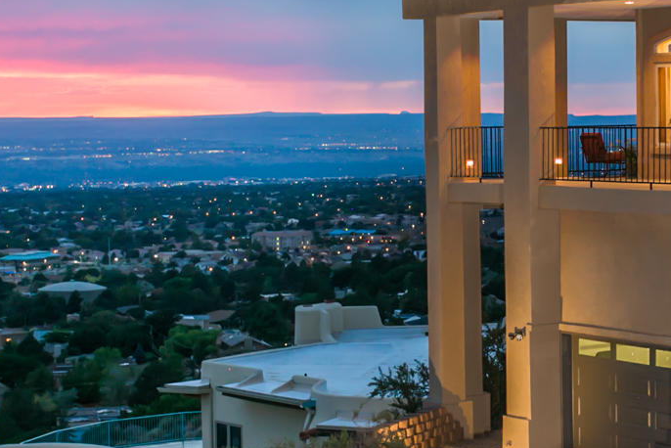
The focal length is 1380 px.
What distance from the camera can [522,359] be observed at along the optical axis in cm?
2169

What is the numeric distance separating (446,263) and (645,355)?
4142 millimetres

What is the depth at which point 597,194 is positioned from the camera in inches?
798

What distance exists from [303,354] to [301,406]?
4921mm

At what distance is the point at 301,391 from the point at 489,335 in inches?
142

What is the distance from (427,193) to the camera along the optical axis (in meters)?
23.7

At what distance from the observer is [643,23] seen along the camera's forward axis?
22205 mm

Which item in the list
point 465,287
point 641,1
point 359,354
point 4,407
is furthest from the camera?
point 4,407

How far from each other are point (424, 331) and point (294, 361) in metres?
6.09

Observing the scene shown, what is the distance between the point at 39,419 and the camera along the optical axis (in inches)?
2838

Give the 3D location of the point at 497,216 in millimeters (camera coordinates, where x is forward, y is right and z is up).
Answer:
(79306, 9325, 430)

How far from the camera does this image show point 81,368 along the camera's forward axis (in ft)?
264

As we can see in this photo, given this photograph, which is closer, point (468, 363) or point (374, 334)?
point (468, 363)

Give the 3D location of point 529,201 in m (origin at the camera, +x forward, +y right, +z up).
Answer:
(21.38, 3.02, 0.35)

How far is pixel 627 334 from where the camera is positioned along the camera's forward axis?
20705 millimetres

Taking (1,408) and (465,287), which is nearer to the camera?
(465,287)

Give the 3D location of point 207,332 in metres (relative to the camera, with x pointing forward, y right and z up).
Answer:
(78.98, -7.12, -6.10)

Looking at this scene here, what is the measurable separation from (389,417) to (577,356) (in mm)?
3201

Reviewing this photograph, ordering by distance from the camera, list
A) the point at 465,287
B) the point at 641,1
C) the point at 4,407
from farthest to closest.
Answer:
the point at 4,407, the point at 465,287, the point at 641,1

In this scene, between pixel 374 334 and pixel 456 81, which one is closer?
pixel 456 81

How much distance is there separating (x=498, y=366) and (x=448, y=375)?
1.51 meters

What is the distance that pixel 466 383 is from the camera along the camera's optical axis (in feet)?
75.8

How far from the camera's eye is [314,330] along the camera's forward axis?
3365 centimetres
